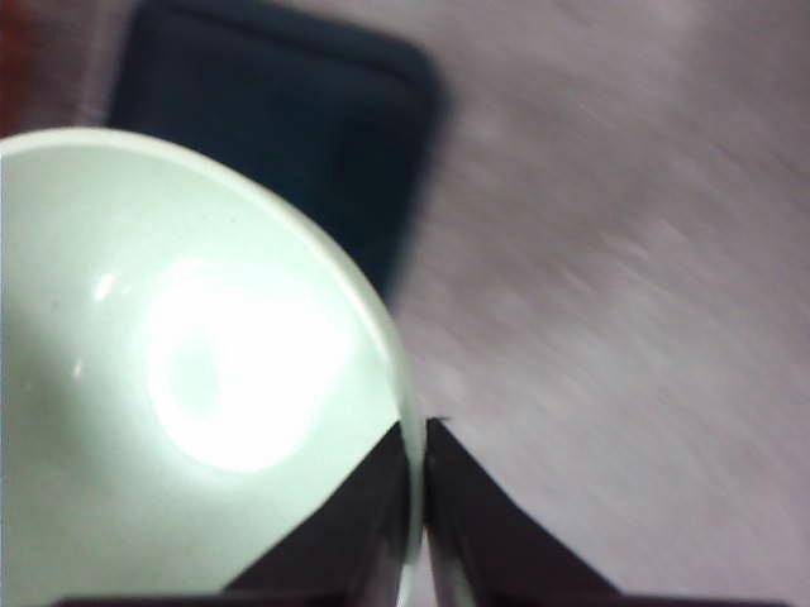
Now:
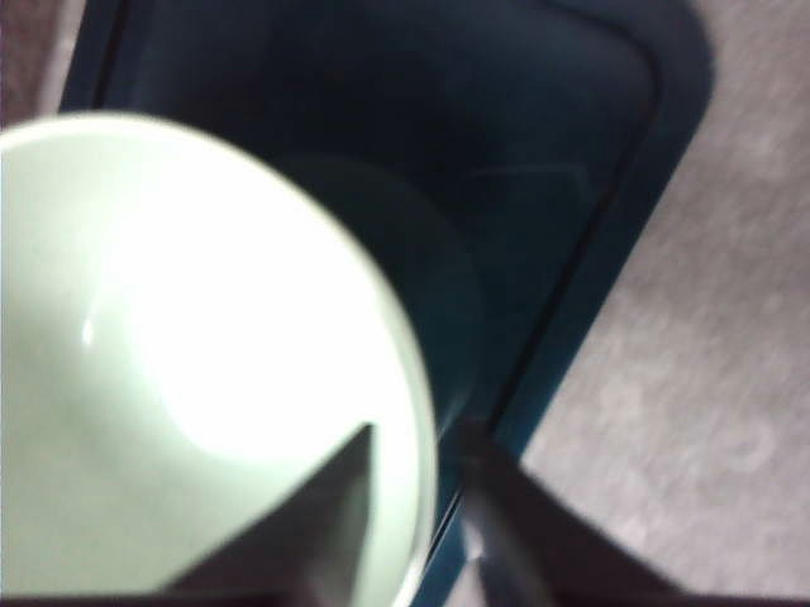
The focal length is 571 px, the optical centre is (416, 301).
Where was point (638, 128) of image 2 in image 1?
[428, 133]
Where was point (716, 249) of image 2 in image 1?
[480, 197]
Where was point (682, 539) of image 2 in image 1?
[487, 377]
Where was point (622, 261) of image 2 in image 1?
[429, 207]
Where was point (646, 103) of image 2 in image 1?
[430, 119]
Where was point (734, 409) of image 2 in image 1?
[504, 289]
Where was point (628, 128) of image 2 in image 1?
[423, 133]
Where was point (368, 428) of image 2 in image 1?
on the gripper
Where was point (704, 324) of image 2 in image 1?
[480, 240]
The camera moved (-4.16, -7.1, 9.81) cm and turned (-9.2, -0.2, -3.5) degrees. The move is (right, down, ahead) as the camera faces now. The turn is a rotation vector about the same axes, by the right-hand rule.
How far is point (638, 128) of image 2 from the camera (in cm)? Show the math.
Match in image 1: (428, 133)
Lens distortion: small
With the camera's turn undone = (428, 133) rotated by (9.2, 0.2, 3.5) degrees = (445, 29)
Disparity in x = 445 − 638 = -193 px
Pixels from centre = 445 − 416 = 29 px
Depth = (focal length × move right − pixels from centre × move ahead) ÷ disparity = (571 × (-4.16) − 29 × 9.81) ÷ (-193) = (-2375.36 − 284.49) ÷ (-193) = -2659.85 ÷ (-193) = 13.8 cm
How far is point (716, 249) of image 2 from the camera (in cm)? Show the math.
Match in image 1: (480, 197)
Lens distortion: small
With the camera's turn undone = (480, 197) rotated by (9.2, 0.2, 3.5) degrees = (494, 103)
Disparity in x = 494 − 716 = -222 px
Pixels from centre = 494 − 416 = 78 px
Depth = (focal length × move right − pixels from centre × move ahead) ÷ disparity = (571 × (-4.16) − 78 × 9.81) ÷ (-222) = (-2375.36 − 765.18) ÷ (-222) = -3140.54 ÷ (-222) = 14.1 cm
